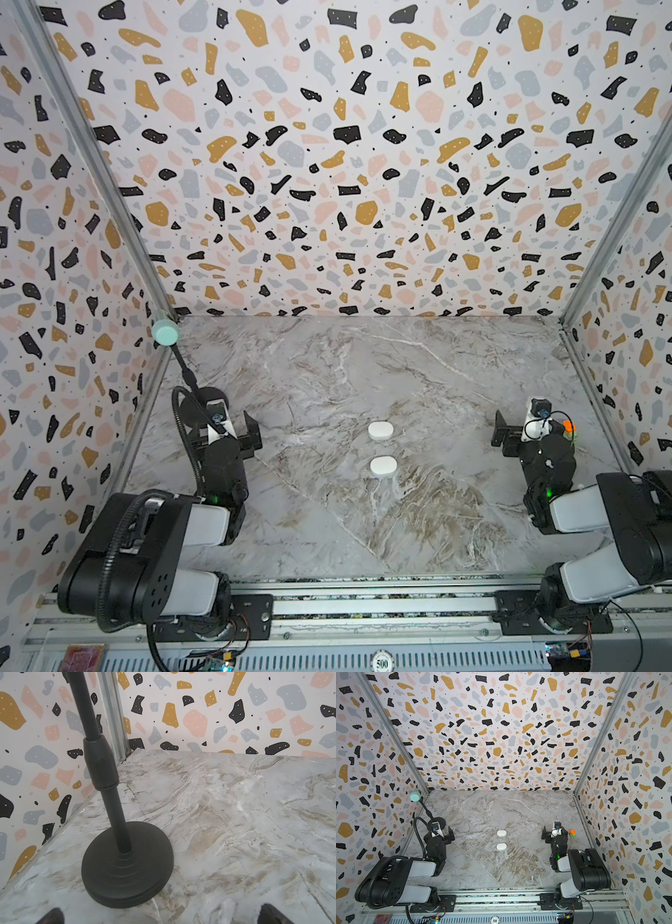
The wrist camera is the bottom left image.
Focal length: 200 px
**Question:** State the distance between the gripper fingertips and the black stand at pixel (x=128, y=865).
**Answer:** 13.8 cm

